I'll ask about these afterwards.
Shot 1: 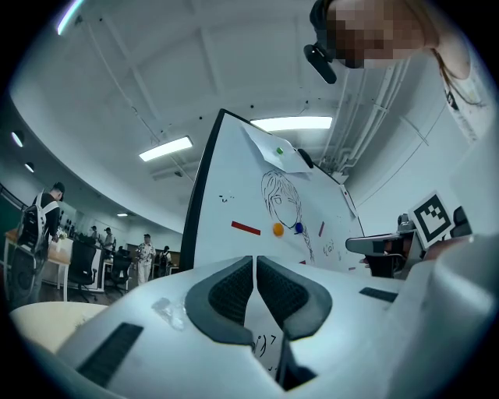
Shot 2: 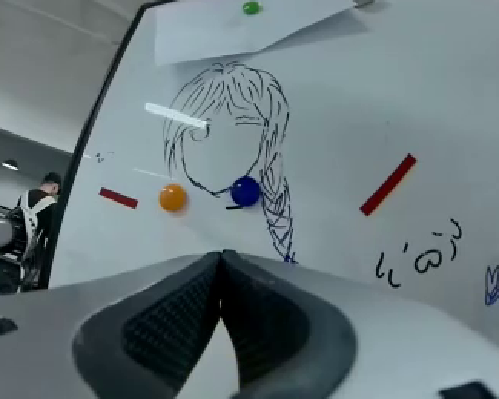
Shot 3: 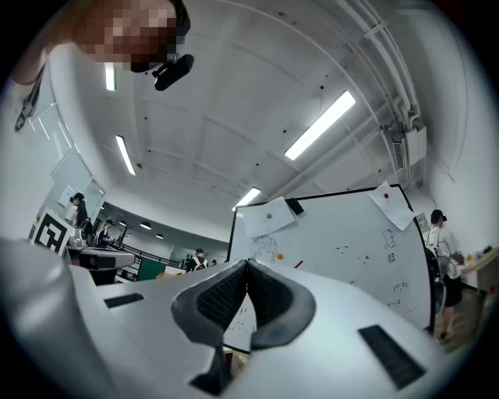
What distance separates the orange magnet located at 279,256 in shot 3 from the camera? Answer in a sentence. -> Looking through the camera, the orange magnet located at 279,256 in shot 3 is about 57.3 cm away.
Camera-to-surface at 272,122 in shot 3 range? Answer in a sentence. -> The surface at 272,122 in shot 3 has a depth from the camera of 209.7 cm.
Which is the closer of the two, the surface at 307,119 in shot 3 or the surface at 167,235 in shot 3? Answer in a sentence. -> In the comparison between the surface at 307,119 in shot 3 and the surface at 167,235 in shot 3, the closer to the camera is the surface at 307,119 in shot 3.
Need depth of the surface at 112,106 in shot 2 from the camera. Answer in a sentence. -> The distance from the camera to the surface at 112,106 in shot 2 comes out to 29.8 cm.
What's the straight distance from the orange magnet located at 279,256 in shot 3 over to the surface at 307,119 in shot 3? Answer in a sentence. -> The distance of the orange magnet located at 279,256 in shot 3 from the surface at 307,119 in shot 3 is about 252.3 cm.
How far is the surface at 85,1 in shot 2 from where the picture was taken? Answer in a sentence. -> The range from the camera to the surface at 85,1 in shot 2 is 178.9 cm.
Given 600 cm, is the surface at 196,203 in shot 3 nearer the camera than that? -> yes
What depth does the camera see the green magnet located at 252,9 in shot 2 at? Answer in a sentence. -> Measured from the camera, the green magnet located at 252,9 in shot 2 is 29.0 cm away.
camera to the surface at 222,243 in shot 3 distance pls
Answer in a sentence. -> In camera coordinates, the surface at 222,243 in shot 3 has a depth of 513.7 cm.
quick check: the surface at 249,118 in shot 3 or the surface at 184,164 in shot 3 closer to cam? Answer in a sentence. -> Comparing how far the surface at 249,118 in shot 3 and the surface at 184,164 in shot 3 are from the camera, the nearer is the surface at 249,118 in shot 3.
